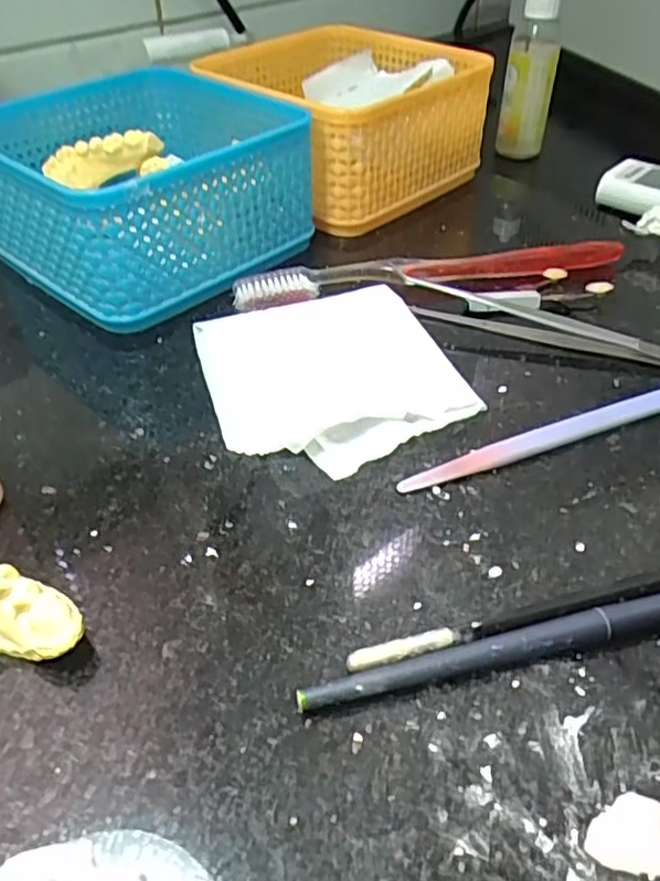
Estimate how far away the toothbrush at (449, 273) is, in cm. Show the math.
Edge pixels: (231, 293), (622, 253)
Real size across the view ≈ 18.3 cm
Apparent size = √((622 − 231)² + (293 − 253)²) = 393 px
Focal length ≈ 690 px
Distance = focal length × real size ÷ apparent size = 690 × 18.3 ÷ 393 = 32.1 cm
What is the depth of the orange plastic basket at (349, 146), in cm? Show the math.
Edge pixels: (189, 67), (494, 65)
Real size across the view ≈ 17.7 cm
Apparent size = √((494 − 189)² + (67 − 65)²) = 305 px
Distance = focal length × real size ÷ apparent size = 690 × 17.7 ÷ 305 = 40.0 cm
